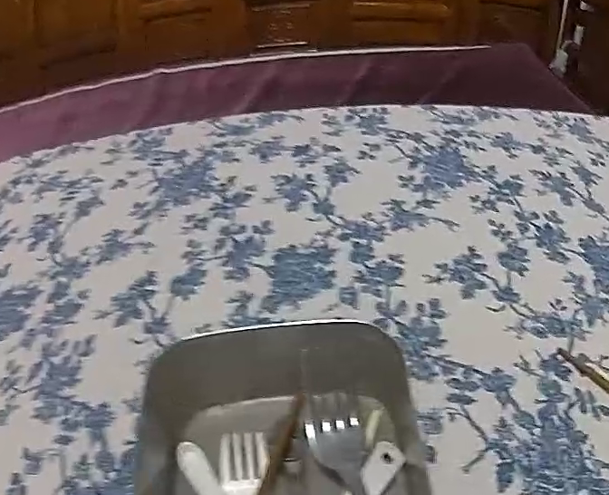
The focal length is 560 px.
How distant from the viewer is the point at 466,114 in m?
0.589

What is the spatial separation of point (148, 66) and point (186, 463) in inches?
42.93

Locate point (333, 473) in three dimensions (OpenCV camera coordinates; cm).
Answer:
(1.2, 11.0, 25.8)

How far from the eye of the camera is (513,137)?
0.544m

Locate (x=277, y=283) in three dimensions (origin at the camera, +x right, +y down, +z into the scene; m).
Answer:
(-0.018, 0.024, 0.378)

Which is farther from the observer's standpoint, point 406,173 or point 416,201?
point 406,173

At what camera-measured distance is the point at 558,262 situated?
0.379 m

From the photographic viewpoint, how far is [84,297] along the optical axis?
0.389 m

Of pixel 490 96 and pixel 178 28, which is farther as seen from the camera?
pixel 178 28

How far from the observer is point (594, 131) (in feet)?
1.859

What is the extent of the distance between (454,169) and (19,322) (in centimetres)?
37.9

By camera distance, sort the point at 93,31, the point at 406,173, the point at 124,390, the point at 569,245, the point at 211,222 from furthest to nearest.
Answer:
the point at 93,31 → the point at 406,173 → the point at 211,222 → the point at 569,245 → the point at 124,390

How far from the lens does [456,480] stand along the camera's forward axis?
0.249 metres

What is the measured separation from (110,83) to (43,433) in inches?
38.08

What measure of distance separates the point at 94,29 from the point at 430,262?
108.5cm

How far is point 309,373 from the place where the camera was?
0.284 m

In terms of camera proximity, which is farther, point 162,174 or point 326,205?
point 162,174

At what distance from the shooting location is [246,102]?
0.933 meters

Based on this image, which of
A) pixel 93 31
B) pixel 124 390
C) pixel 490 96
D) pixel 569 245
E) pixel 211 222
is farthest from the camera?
pixel 93 31

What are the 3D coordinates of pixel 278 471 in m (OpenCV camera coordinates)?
(-0.015, 0.109, 0.260)

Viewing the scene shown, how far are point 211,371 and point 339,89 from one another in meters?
0.761

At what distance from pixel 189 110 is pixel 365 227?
0.613 m

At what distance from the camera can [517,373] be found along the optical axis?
0.982 ft
